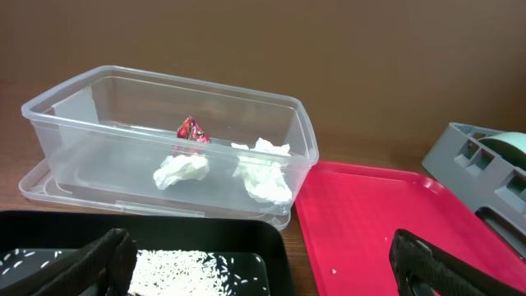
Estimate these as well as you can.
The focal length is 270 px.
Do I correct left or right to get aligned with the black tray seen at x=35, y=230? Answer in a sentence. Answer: For alignment with the black tray seen at x=35, y=230, the direction of travel is left.
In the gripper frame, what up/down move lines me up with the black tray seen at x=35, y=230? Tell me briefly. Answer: Shift 3.9 inches down.
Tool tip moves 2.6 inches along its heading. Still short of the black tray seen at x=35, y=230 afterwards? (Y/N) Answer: Y
